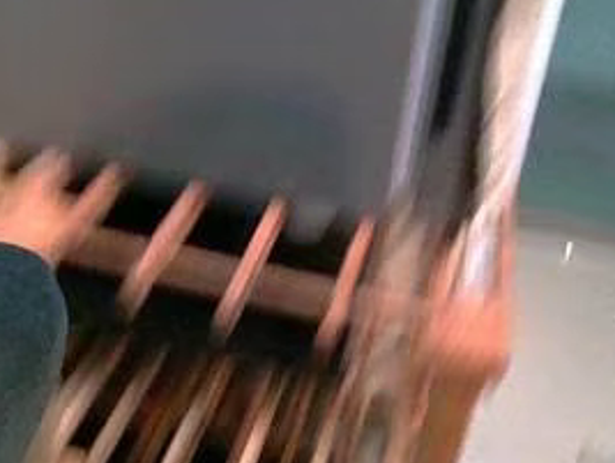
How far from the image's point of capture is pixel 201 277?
1.466 feet

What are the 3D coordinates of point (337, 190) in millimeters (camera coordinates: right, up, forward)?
(14, 20, 456)

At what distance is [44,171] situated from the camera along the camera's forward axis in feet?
1.52

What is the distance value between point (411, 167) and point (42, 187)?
0.588 ft

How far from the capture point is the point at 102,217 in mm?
468

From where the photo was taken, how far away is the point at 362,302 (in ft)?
1.46

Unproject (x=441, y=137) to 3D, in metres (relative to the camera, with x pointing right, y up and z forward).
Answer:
(0.060, 0.043, 0.431)

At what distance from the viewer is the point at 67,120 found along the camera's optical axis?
467 millimetres

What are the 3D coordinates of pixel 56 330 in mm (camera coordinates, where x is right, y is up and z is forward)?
(-26, -10, 95)

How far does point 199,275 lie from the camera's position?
0.45m

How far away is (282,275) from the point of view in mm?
455

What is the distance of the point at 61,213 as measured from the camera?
44.8cm

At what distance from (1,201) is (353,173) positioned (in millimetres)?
170

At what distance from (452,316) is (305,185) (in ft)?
0.32

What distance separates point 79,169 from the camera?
1.573 feet
